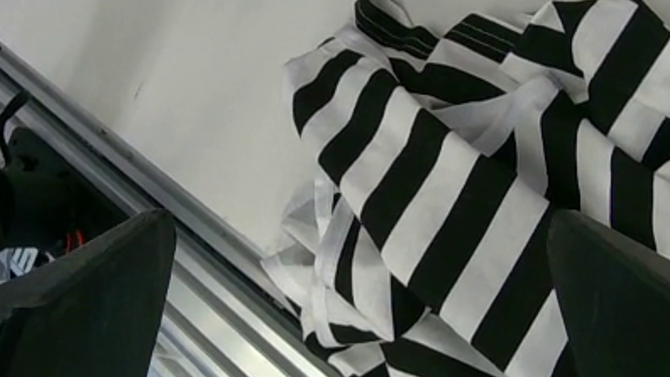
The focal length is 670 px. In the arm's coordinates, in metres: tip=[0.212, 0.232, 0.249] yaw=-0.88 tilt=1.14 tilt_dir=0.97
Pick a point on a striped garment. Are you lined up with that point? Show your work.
Striped garment: at (449, 141)
Going straight down, the gripper lands at: (593, 249)
Error right in the image ≈ -0.050 m
Error up in the image ≈ 0.051 m
Image right, in the arm's axes = (cos(yaw), sin(yaw)) = (cos(-0.88), sin(-0.88)) = (0.637, -0.771)
Image up, in the arm's axes = (-sin(yaw), cos(yaw)) = (0.771, 0.637)
Move = error right × image right + error up × image up = -0.050 × (0.637, -0.771) + 0.051 × (0.771, 0.637) = (0.007, 0.071) m
Goal = tip + move = (0.212, 0.232) + (0.007, 0.071) = (0.219, 0.303) m
Distance to move = √(0.007² + 0.071²) = 0.071 m
Lined up (within 0.02 m)? 0.071 ≥ 0.02, so no
